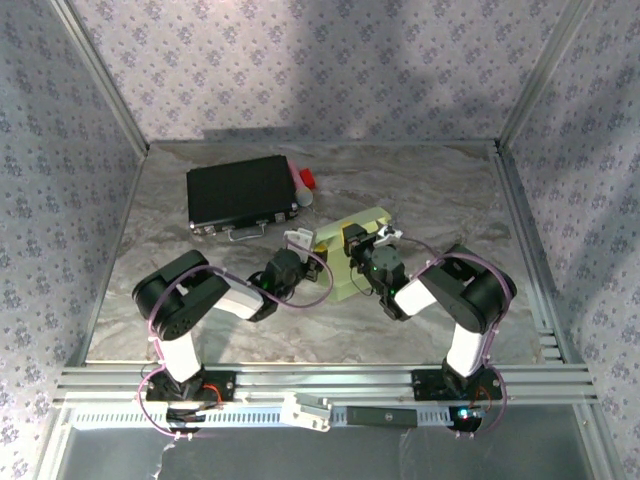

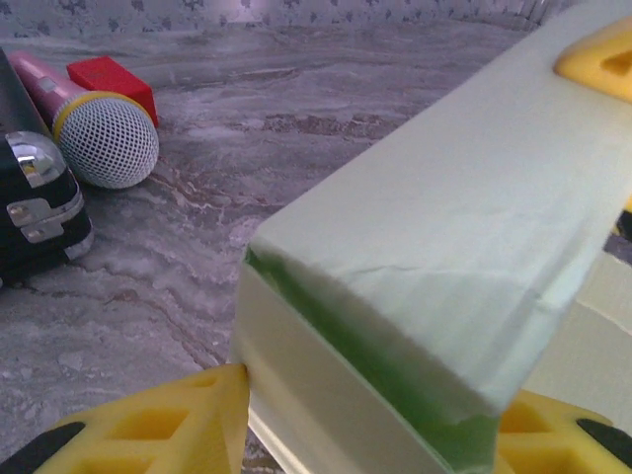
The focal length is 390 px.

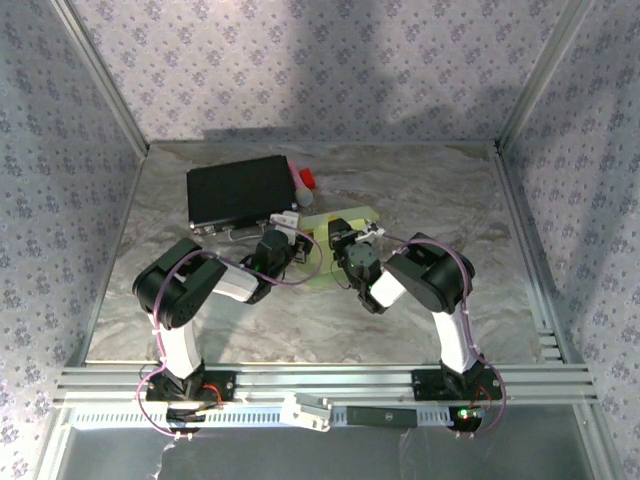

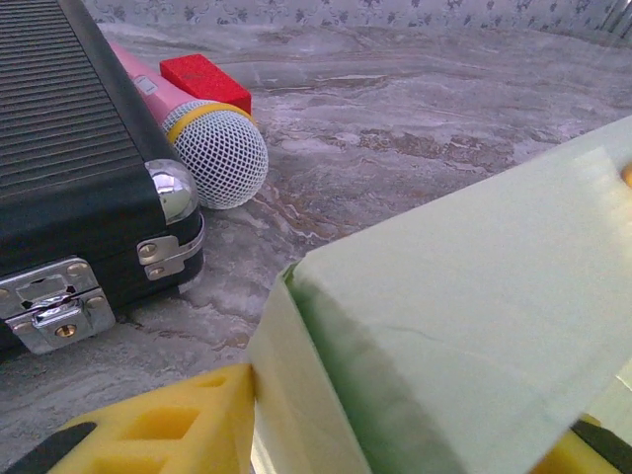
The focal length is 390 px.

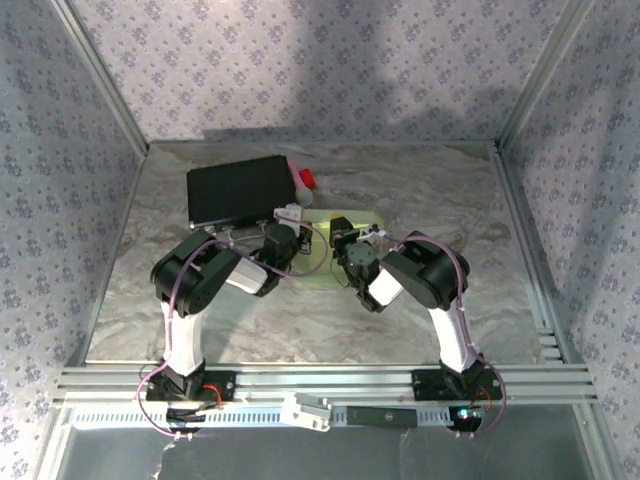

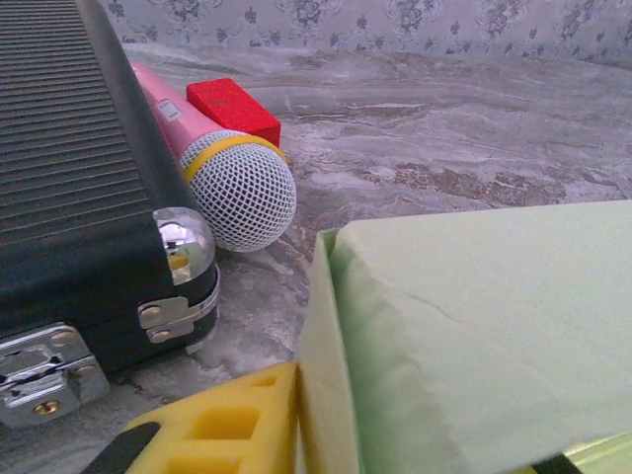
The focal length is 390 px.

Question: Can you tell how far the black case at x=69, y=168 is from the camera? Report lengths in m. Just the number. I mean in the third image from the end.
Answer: 0.119

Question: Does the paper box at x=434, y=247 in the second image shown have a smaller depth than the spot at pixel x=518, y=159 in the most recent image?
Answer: yes

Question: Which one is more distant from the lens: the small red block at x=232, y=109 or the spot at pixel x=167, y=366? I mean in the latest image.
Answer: small red block at x=232, y=109

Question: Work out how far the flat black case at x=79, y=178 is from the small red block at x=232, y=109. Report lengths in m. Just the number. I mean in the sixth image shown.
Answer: 0.122

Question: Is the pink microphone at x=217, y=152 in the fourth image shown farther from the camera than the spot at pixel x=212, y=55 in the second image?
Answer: no

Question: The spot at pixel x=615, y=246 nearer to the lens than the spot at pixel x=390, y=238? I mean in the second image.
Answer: no

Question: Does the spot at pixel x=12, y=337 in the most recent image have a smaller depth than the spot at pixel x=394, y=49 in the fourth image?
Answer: yes

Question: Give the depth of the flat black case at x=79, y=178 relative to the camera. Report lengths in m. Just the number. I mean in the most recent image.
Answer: 0.110

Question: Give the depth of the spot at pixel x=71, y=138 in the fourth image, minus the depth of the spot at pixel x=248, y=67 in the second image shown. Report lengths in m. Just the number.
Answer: -0.229

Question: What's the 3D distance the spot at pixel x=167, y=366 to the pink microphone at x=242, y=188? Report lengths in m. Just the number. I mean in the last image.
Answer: 0.072

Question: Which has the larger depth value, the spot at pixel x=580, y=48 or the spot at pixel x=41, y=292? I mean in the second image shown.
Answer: spot at pixel x=41, y=292

